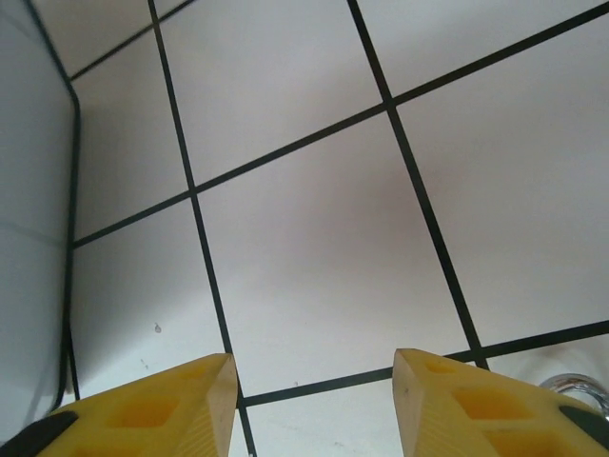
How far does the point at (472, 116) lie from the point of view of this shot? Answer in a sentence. Judging by eye, the point at (472, 116) is 13.9 cm from the camera.
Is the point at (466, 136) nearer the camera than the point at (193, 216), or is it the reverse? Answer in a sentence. Between the point at (466, 136) and the point at (193, 216), the lens is nearest to the point at (466, 136).
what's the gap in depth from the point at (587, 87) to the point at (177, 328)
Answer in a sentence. The point at (177, 328) sits deeper in the scene than the point at (587, 87), by 5.3 cm.
